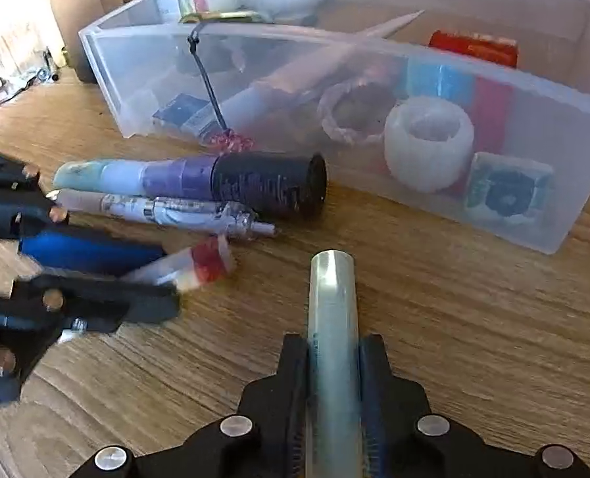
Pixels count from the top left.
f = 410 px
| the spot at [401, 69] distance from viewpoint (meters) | 0.118 |
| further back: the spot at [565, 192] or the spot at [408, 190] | spot at [408, 190] |
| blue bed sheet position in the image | Not visible |
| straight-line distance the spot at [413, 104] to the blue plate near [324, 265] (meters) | Not in view |
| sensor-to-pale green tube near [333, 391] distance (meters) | 0.104 |
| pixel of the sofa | No sofa in view |
